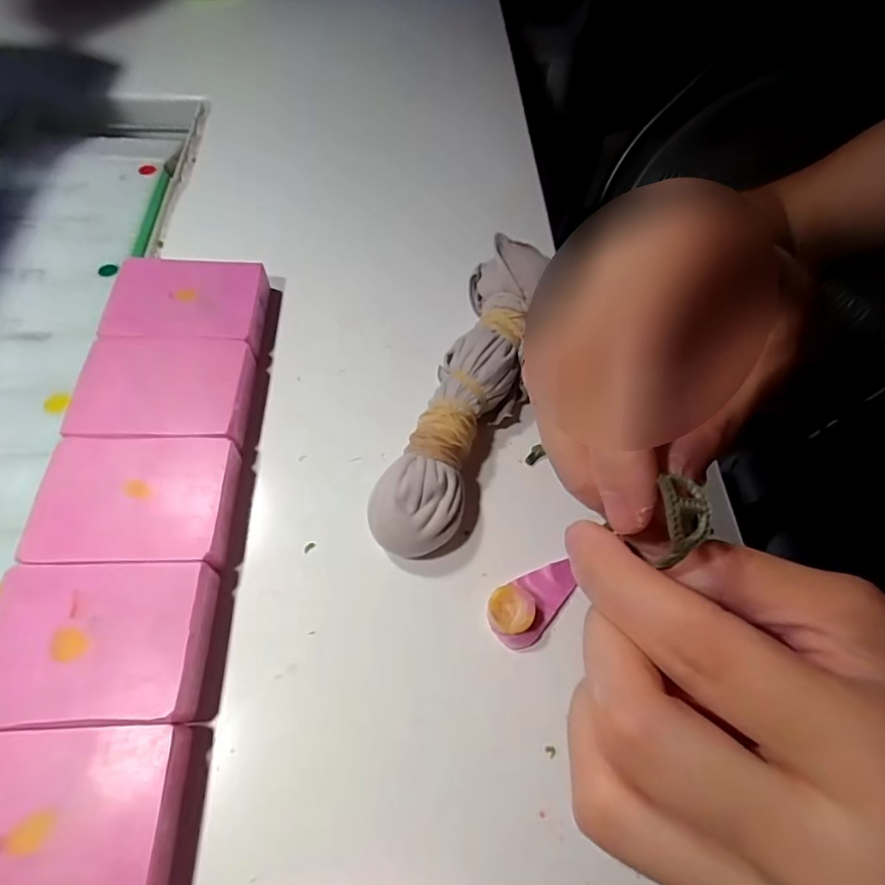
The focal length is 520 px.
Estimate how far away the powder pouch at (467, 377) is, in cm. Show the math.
Edges: (539, 250), (395, 555)
Physical size ~ 17.0 cm
Apparent size = sqrt((539 - 395)**2 + (555 - 250)**2) = 337 px
Distance from the camera = focal length * physical size / apparent size = 520 * 17.0 / 337 = 26.2 cm
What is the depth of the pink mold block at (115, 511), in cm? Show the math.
Edges: (35, 498), (234, 504)
Physical size ~ 8.9 cm
Apparent size = sqrt((234 - 35)**2 + (504 - 498)**2) = 199 px
Distance from the camera = focal length * physical size / apparent size = 520 * 8.9 / 199 = 23.3 cm
